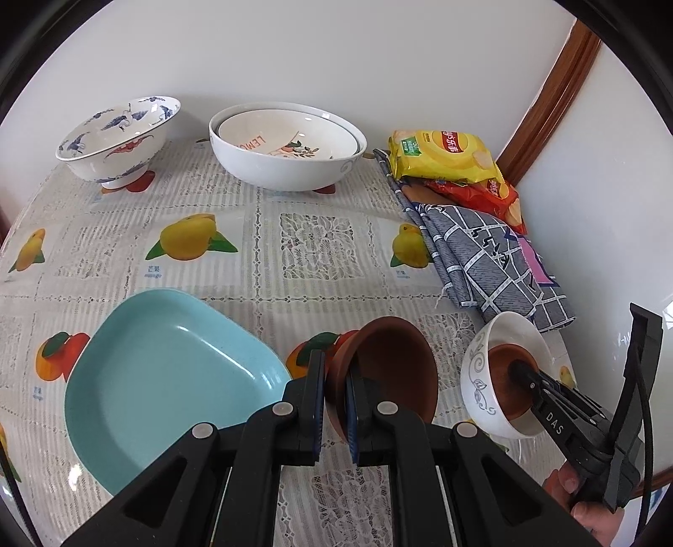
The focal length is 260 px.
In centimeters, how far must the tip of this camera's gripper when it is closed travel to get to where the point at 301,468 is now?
9.2

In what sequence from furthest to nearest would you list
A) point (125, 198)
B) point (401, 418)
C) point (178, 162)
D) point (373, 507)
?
point (178, 162) → point (125, 198) → point (373, 507) → point (401, 418)

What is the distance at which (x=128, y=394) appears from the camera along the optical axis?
0.126m

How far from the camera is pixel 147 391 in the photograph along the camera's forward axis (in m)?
0.134

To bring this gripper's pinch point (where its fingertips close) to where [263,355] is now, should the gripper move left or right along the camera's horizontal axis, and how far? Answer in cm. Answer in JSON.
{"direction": "left", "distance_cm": 4.1}

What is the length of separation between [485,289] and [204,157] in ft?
1.276

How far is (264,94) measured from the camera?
30.4 centimetres

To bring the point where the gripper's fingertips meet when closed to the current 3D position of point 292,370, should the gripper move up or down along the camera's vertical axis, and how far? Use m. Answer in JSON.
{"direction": "down", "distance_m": 0.023}

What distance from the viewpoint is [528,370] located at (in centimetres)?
17.6

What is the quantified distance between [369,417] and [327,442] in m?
0.117

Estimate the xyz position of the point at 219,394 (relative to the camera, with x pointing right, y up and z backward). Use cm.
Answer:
(-7.5, -6.7, -15.1)

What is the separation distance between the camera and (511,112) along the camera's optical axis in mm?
366

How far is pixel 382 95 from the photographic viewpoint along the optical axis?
1.121ft

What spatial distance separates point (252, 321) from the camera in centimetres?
19.7

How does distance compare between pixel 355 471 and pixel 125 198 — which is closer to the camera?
pixel 355 471

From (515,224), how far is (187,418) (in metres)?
0.505

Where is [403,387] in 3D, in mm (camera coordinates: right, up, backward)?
(38, -51, -129)

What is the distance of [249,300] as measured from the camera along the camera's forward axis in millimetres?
206

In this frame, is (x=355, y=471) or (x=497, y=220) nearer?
(x=355, y=471)

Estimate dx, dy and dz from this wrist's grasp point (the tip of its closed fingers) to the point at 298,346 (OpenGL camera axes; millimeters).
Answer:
(-26, -6, -68)

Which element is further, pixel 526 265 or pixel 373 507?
pixel 526 265

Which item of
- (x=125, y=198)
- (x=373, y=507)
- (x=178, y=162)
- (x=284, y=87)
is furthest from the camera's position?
(x=284, y=87)

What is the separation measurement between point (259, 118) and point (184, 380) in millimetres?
346

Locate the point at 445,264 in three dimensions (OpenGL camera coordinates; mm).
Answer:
(127, 32, -271)

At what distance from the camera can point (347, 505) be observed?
140 mm

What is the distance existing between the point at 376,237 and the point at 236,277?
0.159 m

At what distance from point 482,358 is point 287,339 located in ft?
0.508
